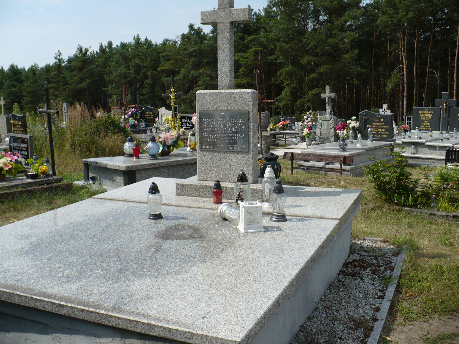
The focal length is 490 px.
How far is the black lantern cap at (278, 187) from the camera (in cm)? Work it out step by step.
Opposite edges: (278, 180), (278, 194)
Physical span: about 9.5 cm
Span in pixels = 194 - 180 = 14 px
Depth = focal length * physical span / span in pixels = 490 * 9.5 / 14 = 332.5 cm
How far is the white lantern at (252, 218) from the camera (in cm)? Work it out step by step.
Opposite edges: (251, 200), (251, 232)
Physical span: about 20.2 cm
Span in pixels = 232 - 200 = 32 px
Depth = focal length * physical span / span in pixels = 490 * 20.2 / 32 = 309.3 cm
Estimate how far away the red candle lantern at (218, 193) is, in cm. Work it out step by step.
Opposite edges: (217, 180), (217, 203)
Physical span: about 20.3 cm
Span in pixels = 203 - 180 = 23 px
Depth = focal length * physical span / span in pixels = 490 * 20.3 / 23 = 432.5 cm
